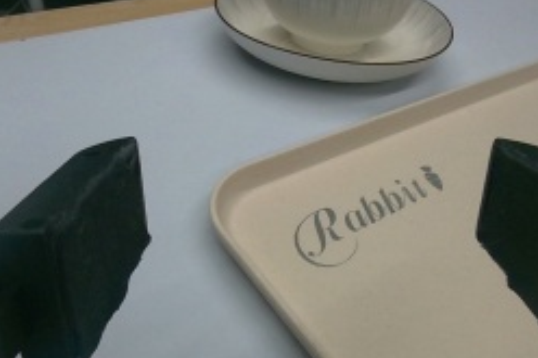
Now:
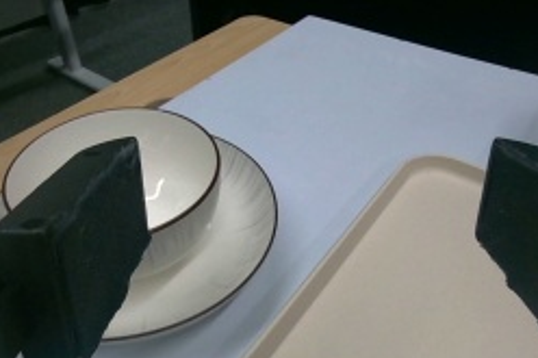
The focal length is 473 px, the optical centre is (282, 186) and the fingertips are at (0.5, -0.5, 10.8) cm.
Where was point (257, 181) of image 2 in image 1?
[438, 22]
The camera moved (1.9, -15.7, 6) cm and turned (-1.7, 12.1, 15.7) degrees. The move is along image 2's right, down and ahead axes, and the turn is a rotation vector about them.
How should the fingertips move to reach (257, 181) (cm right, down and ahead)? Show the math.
In image 1: (438, 22)
Lens distortion: small
Corrected for the turn = (438, 22) rotated by (1.7, -12.1, -15.7) degrees = (285, -10)
Parallax in y = -10 - 181 = -191 px
Pixels from centre = -10 - 186 = -196 px
Depth = (focal length * move down - pixels from centre * move ahead) / parallax = (473 * (-15.7) - (-196) * 6) / (-191) = (-7426.1 - (-1176)) / (-191) = -6250.1 / (-191) = 32.7 cm
Right of the camera = (x - centre x) * depth / focal length = (257 - 282) * 32.7 / 473 = -1.7 cm
Down from the camera = (y - centre y) * depth / focal length = (181 - 186) * 32.7 / 473 = -0.3 cm
From the fingertips = (right, down, depth) - fingertips = (-1.7, -0.3, 32.7) - (0.5, -0.5, 10.8) = (-2.2, 0.2, 21.9) cm
Between the fingers? no
